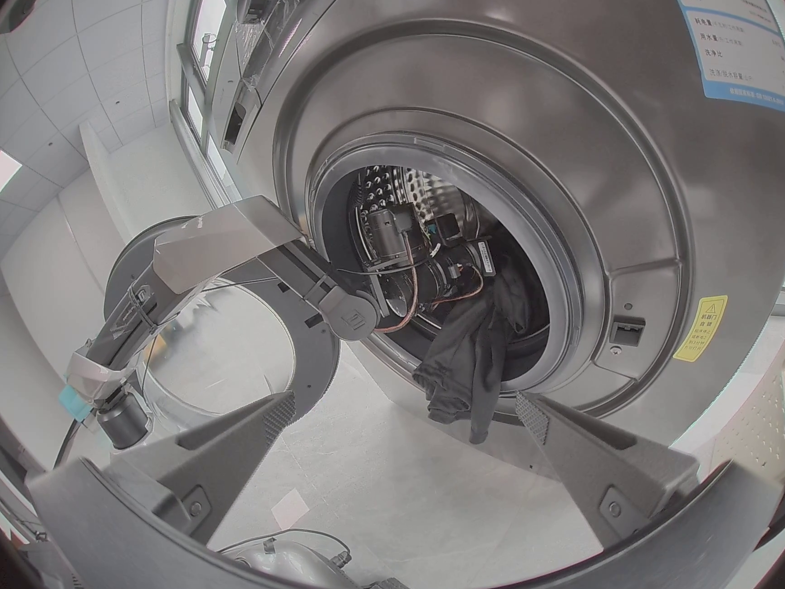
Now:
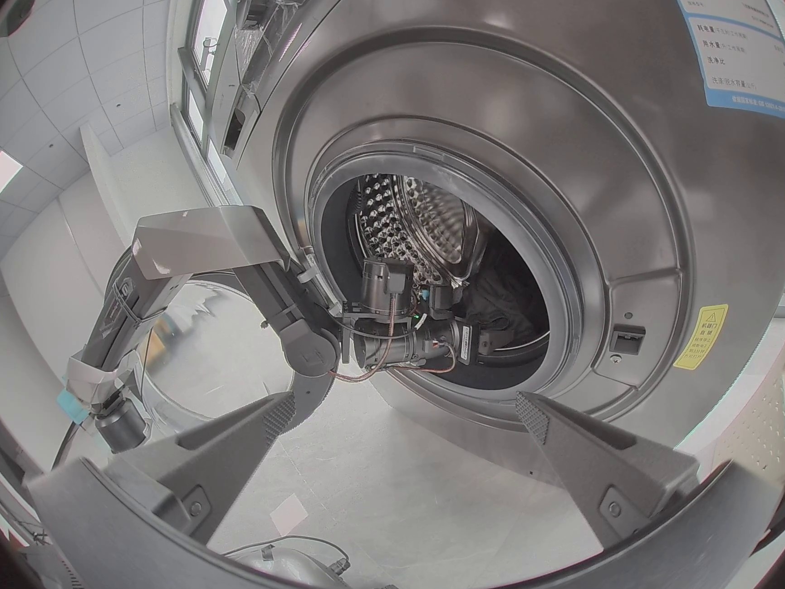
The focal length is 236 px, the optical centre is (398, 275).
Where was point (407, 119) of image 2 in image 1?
[409, 111]
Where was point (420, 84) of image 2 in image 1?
[422, 77]
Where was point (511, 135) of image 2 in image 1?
[512, 127]
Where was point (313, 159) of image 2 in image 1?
[314, 153]
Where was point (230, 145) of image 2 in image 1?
[231, 140]
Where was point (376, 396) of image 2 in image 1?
[377, 391]
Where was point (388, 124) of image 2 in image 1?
[389, 116]
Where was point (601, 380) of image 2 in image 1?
[601, 371]
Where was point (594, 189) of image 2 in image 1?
[595, 183]
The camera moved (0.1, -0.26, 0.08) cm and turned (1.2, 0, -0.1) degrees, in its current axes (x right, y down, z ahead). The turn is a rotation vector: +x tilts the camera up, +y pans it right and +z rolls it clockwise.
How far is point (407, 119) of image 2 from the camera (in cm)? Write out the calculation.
Match in image 1: (409, 111)
Lens distortion: too large to triangulate
Estimated depth ≈ 12.8 cm
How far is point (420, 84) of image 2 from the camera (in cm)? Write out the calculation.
Match in image 1: (422, 77)
Lens distortion: too large to triangulate
Estimated depth ≈ 10.7 cm
